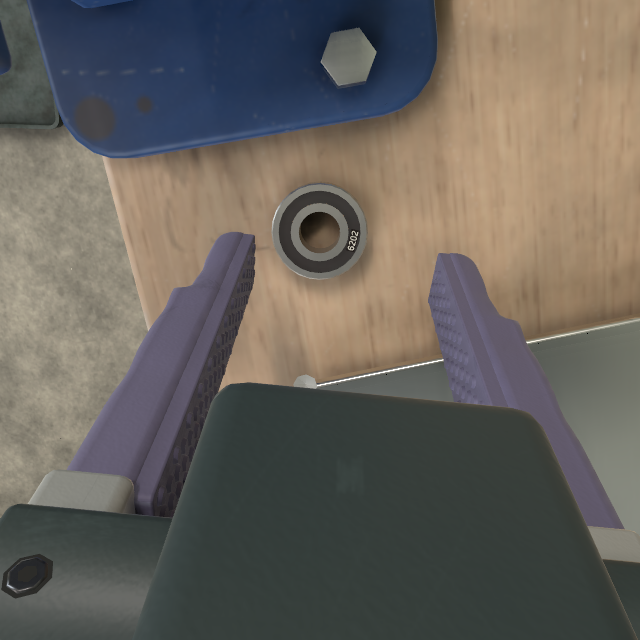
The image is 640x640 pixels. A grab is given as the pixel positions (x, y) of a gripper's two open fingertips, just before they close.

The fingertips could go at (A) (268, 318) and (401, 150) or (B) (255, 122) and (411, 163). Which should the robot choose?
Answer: A

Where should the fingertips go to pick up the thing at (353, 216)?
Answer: [[243, 216], [395, 241]]

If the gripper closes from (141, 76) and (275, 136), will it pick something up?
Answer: No

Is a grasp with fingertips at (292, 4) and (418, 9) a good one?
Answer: No

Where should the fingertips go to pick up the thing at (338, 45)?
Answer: [[287, 52], [409, 68]]

